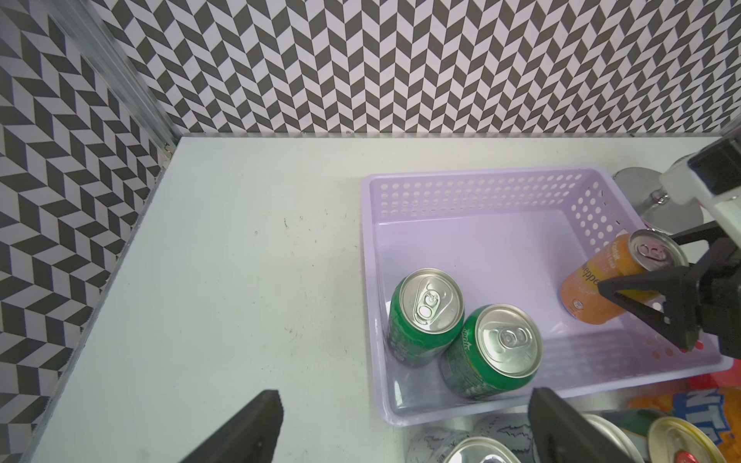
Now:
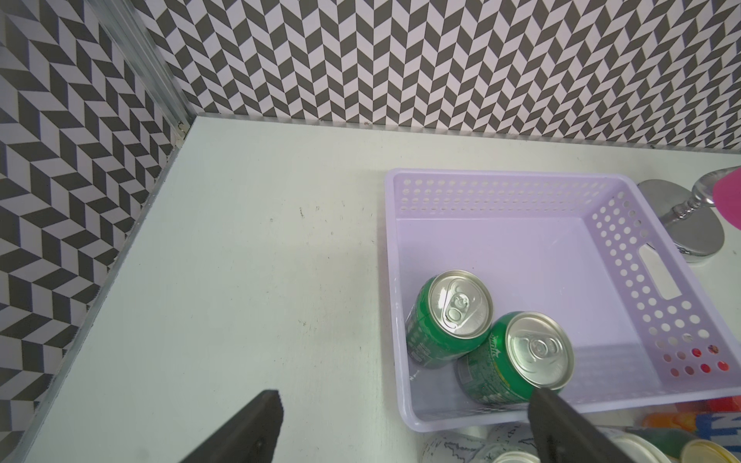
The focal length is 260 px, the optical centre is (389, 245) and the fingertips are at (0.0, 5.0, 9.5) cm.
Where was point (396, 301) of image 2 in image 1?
[374, 303]
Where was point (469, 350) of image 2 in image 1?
[443, 345]
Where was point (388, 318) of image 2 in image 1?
[367, 320]
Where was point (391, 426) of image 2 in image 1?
[378, 425]
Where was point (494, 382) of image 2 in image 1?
[469, 375]
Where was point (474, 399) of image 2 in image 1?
[457, 393]
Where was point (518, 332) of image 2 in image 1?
[488, 324]
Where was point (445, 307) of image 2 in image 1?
[416, 305]
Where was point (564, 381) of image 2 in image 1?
[534, 368]
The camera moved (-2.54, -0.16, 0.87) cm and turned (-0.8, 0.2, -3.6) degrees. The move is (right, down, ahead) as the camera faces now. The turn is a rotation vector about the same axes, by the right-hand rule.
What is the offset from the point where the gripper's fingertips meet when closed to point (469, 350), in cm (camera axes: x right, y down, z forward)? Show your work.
Match in image 1: (443, 345)
Lens distortion: small
With the camera's turn undone = (443, 345) rotated by (0.8, -0.2, 3.6) degrees = (436, 344)
Shift in x = 436 - 469 = -33 px
Pixels from centre = 436 - 389 = 47 px
Depth = (focal length × move right - pixels from centre × move ahead) / shift = (260 × (-2.54) - 47 × 0.87) / (-33) = (-660.4 - 40.89) / (-33) = -701.29 / (-33) = 21.3 cm
Right of the camera ≈ 6.4 cm
Down from the camera ≈ 8.0 cm
Offset = (right, down, depth) - fingertips = (6.4, 8.0, 21.3) - (0.0, 5.0, 9.5) = (6.4, 3.0, 11.8) cm
Between the fingers? no
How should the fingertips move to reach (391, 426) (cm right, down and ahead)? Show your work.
Match in image 1: (378, 425)
Lens distortion: small
With the camera's turn undone = (378, 425) rotated by (0.8, -0.2, 3.6) degrees = (366, 419)
Shift in x = 366 - 391 = -25 px
Pixels from centre = 366 - 389 = -23 px
Depth = (focal length × move right - pixels from centre × move ahead) / shift = (260 × (-2.54) - (-23) × 0.87) / (-25) = (-660.4 - (-20.01)) / (-25) = -640.39 / (-25) = 25.6 cm
Right of the camera ≈ 0.1 cm
Down from the camera ≈ 16.6 cm
Offset = (right, down, depth) - fingertips = (0.1, 16.6, 25.6) - (0.0, 5.0, 9.5) = (0.1, 11.6, 16.1) cm
Between the fingers? no
